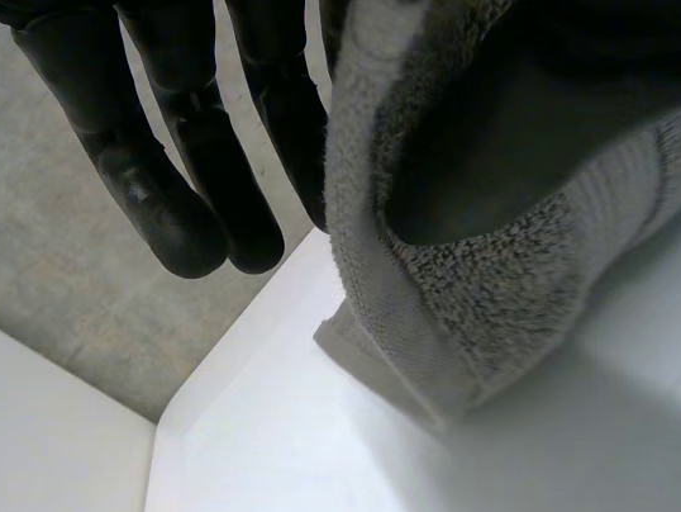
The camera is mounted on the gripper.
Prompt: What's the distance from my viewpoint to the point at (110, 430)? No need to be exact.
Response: 57 cm.

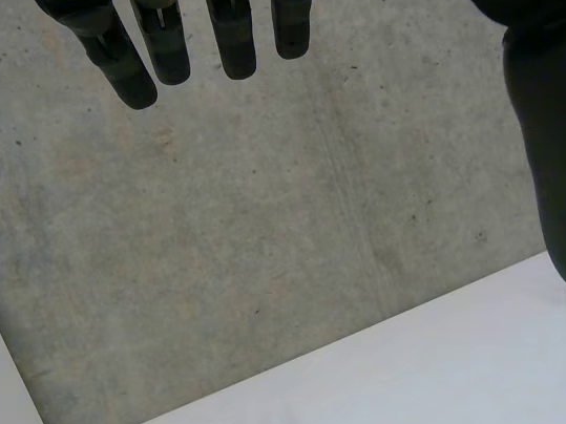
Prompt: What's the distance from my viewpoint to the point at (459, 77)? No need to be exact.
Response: 69 cm.

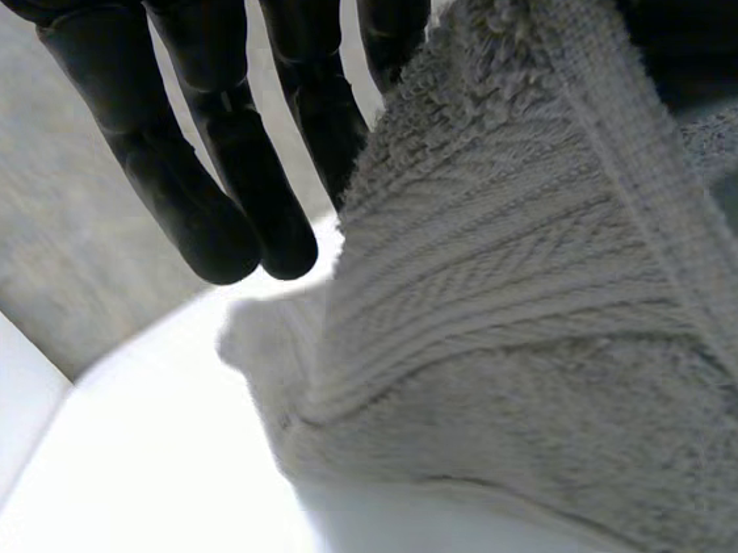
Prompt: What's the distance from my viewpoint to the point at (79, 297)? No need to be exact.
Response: 61 cm.

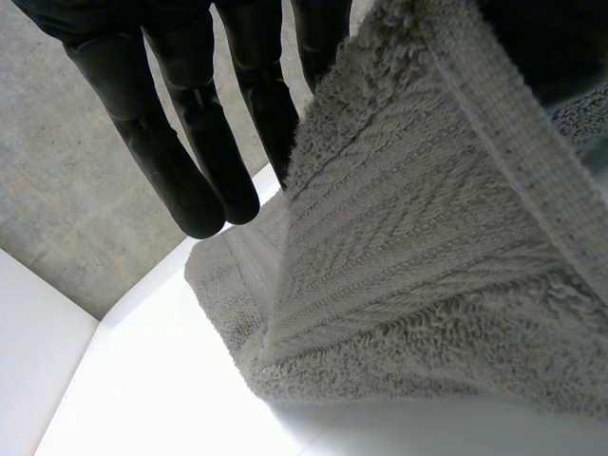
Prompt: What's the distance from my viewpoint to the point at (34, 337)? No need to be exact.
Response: 48 cm.

